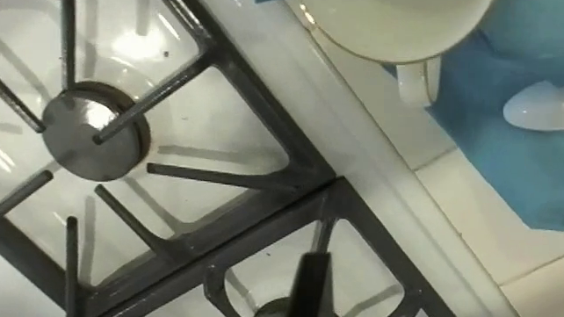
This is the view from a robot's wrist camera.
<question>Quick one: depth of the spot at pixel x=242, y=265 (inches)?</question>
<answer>around 19.9 inches</answer>
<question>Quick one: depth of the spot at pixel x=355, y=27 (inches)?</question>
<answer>around 11.2 inches</answer>
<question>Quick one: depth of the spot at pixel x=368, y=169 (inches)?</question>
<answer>around 17.1 inches</answer>
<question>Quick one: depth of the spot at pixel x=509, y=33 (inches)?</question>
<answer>around 12.2 inches</answer>
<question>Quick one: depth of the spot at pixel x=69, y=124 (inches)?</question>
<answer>around 18.5 inches</answer>
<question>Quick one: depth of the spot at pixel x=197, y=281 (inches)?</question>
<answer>around 20.2 inches</answer>
